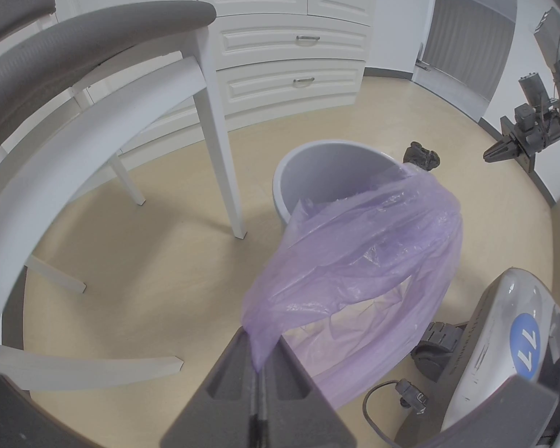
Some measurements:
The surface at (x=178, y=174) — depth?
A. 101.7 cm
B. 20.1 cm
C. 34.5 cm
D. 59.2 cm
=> D. 59.2 cm
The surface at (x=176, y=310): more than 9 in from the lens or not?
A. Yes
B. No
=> A. Yes
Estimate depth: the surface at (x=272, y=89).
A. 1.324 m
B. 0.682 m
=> B. 0.682 m
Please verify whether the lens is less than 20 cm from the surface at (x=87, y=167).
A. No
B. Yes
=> B. Yes
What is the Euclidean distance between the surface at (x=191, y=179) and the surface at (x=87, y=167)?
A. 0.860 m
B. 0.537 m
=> B. 0.537 m
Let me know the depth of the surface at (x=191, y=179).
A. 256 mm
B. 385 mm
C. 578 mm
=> C. 578 mm
